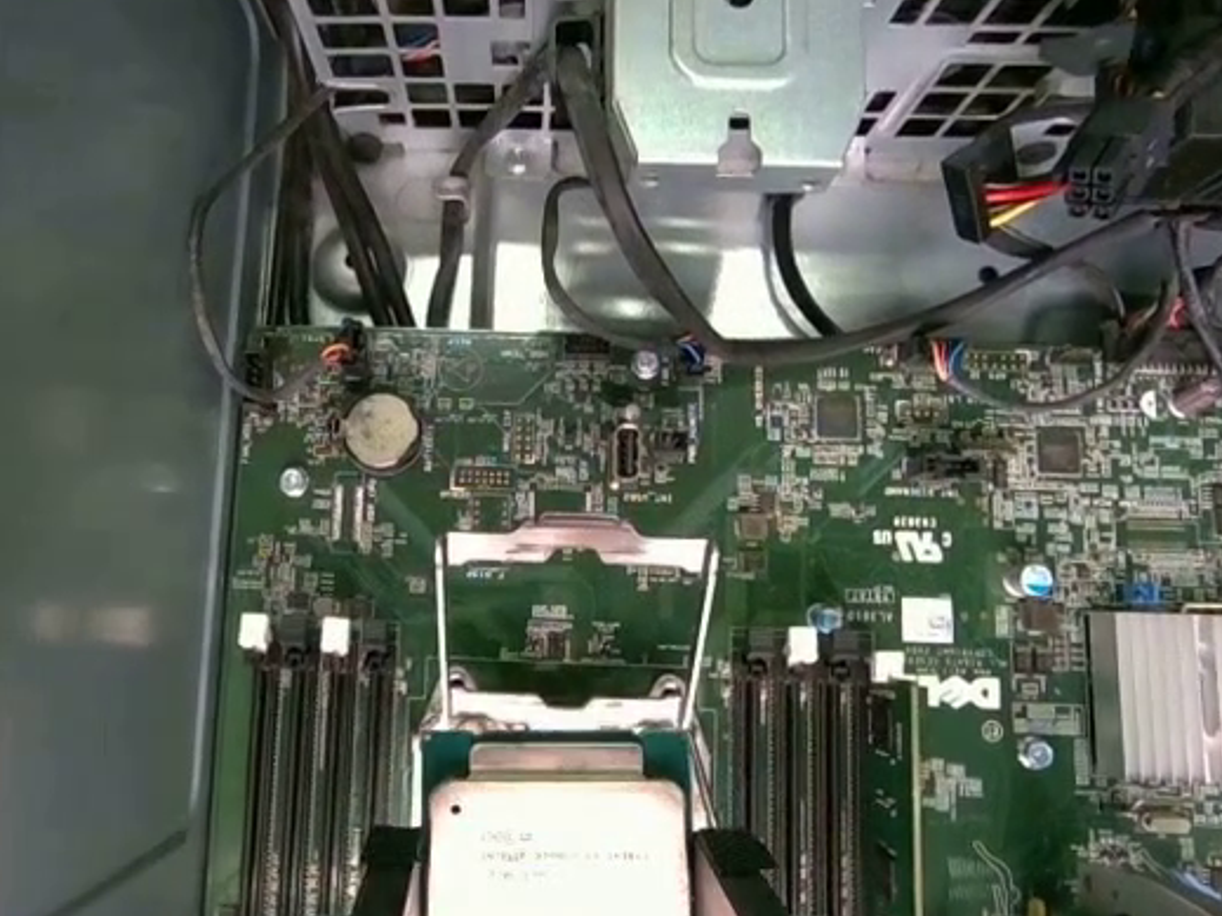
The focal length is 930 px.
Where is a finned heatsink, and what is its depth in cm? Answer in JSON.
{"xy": [1164, 672], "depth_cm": 22.6}
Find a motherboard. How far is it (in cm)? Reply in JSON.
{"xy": [954, 724], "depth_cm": 23.7}
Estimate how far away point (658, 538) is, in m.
0.250
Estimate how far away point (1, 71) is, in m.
0.138
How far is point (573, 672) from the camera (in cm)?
24.3
